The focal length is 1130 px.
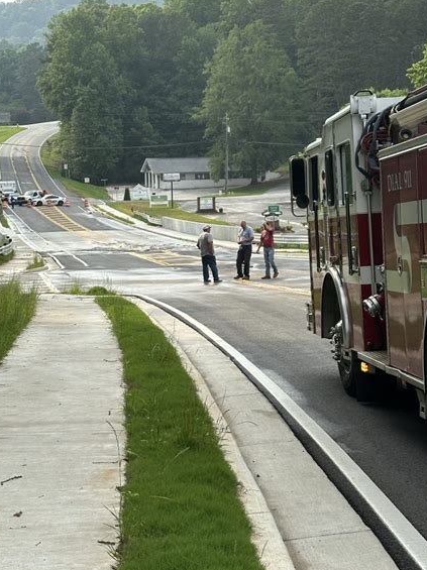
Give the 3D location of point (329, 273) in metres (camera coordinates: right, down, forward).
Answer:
(1.21, -0.12, 11.86)

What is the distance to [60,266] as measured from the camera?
49072mm

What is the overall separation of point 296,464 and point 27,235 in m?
72.3

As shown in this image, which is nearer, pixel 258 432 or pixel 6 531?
pixel 6 531

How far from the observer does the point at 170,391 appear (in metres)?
11.4

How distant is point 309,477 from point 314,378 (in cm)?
501

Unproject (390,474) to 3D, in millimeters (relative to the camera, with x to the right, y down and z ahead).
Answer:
(1298, 1395, 8343)

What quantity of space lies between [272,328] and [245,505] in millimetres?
11816

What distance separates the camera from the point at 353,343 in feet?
35.4

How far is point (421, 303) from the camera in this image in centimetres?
832

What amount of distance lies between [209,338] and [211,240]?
1460cm

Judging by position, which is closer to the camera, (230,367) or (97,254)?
(230,367)

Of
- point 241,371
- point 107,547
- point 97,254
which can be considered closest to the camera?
point 107,547

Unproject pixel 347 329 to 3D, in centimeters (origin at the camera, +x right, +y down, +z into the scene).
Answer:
(129, 43, 1086)

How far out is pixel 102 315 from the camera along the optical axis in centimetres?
2159

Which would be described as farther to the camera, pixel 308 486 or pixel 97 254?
pixel 97 254

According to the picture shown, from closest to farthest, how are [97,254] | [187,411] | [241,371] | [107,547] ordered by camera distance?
[107,547] < [187,411] < [241,371] < [97,254]

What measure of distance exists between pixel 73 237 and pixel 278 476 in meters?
68.4

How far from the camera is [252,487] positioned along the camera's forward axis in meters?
7.79

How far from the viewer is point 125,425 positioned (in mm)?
9883

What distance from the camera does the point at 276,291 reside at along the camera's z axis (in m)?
28.5

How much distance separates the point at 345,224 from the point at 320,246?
1558 millimetres

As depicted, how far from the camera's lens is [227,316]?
71.8 feet
